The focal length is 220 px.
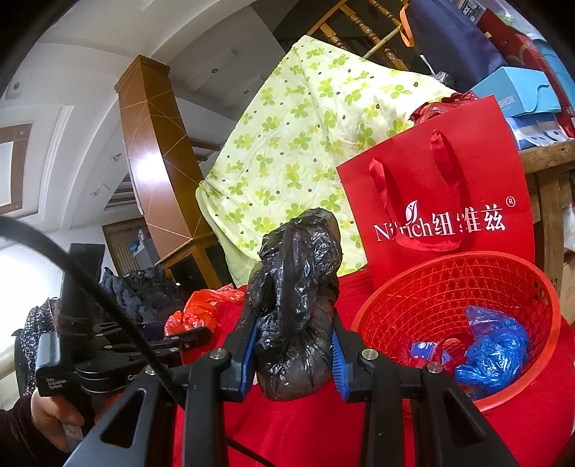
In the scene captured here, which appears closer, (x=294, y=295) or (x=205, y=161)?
(x=294, y=295)

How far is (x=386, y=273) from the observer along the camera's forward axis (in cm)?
42.1

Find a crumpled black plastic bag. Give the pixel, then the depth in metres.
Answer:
(295, 287), 0.097 metres

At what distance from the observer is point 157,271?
1.22m

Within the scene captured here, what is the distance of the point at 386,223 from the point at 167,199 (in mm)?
1290

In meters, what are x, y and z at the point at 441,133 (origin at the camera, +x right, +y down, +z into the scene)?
(0.201, -0.160, 0.210)

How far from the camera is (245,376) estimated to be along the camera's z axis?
70 mm

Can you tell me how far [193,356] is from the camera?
183 millimetres

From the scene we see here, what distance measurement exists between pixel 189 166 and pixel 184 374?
1.63 meters

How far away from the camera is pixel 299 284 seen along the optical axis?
9.8cm

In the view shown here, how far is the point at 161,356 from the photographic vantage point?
12.3 centimetres

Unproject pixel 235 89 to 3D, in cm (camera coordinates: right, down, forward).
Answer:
(-83.3, -246.7, 257.2)

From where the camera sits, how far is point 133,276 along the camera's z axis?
1100mm

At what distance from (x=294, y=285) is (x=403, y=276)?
0.789 ft

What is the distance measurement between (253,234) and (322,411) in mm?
1035

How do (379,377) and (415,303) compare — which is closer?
(379,377)

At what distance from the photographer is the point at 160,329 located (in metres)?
0.20

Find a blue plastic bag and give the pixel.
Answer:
(492, 348)

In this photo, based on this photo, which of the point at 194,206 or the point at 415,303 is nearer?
the point at 415,303

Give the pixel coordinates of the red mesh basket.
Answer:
[449, 283]
